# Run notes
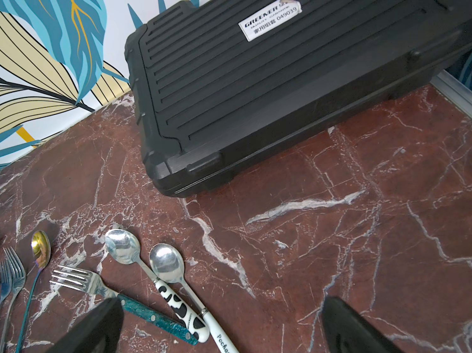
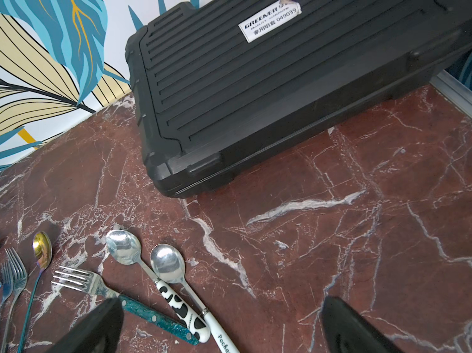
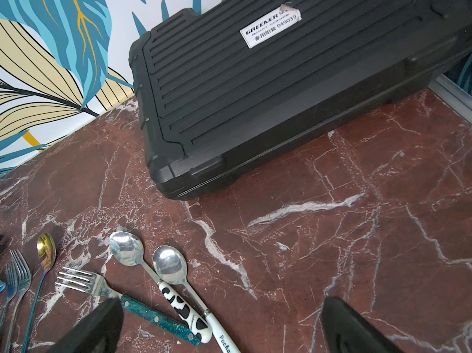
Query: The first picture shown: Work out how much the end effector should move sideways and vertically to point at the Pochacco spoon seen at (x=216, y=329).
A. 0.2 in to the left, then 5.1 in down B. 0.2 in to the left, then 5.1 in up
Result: A.
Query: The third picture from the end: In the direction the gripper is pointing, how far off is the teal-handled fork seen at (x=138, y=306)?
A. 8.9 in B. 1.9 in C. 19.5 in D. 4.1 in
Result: D.
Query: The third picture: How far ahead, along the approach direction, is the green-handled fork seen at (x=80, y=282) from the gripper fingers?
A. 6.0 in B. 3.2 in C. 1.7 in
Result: A.
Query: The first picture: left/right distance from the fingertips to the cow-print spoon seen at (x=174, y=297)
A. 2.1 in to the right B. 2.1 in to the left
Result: B.
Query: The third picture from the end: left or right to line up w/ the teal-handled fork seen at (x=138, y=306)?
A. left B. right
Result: A.
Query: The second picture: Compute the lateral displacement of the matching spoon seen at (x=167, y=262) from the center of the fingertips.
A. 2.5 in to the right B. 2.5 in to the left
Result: B.
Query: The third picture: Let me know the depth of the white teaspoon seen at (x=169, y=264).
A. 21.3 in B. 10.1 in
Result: B.
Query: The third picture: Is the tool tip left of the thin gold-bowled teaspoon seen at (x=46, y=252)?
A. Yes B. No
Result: B.
